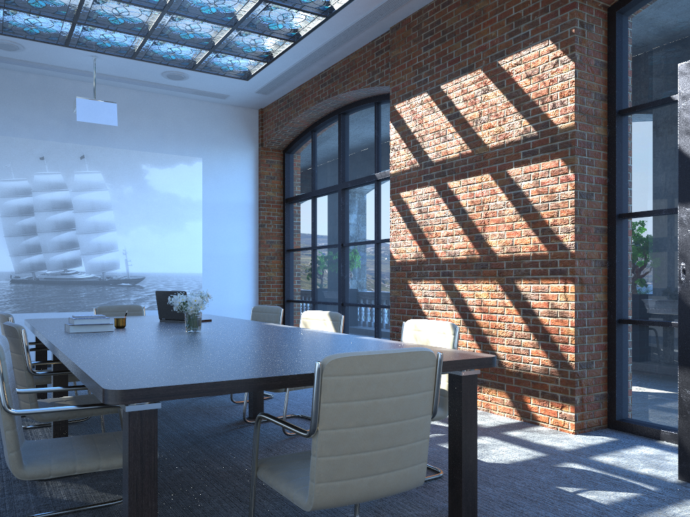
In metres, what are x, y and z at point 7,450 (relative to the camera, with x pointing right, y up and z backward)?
(-1.38, -0.69, -2.44)

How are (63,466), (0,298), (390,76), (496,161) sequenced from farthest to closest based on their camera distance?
(0,298), (390,76), (496,161), (63,466)

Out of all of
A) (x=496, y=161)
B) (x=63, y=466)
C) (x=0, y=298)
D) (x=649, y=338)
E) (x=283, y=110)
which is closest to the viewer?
(x=63, y=466)

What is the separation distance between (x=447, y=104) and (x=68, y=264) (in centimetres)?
567

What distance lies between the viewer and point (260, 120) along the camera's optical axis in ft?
31.9

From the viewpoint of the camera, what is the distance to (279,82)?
842cm

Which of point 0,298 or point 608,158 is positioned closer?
point 608,158

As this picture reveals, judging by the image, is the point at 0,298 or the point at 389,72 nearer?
the point at 389,72

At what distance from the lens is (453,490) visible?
292 centimetres

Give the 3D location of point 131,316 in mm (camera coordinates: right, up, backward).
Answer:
(-2212, -357, -6193)

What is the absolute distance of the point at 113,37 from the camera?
6936 mm

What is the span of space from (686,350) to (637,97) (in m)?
2.19

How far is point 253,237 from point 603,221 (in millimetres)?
6145

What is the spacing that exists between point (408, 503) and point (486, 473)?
73 cm

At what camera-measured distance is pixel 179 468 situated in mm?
3746

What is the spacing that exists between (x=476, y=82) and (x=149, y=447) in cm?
456

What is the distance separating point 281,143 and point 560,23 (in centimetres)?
568

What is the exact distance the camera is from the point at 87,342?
351cm

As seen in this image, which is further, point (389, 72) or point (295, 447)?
point (389, 72)

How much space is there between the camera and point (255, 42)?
23.2 feet

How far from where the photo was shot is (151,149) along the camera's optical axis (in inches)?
351

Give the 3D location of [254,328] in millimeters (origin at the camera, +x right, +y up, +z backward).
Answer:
(-706, -357, -4648)

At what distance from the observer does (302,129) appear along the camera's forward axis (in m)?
9.22
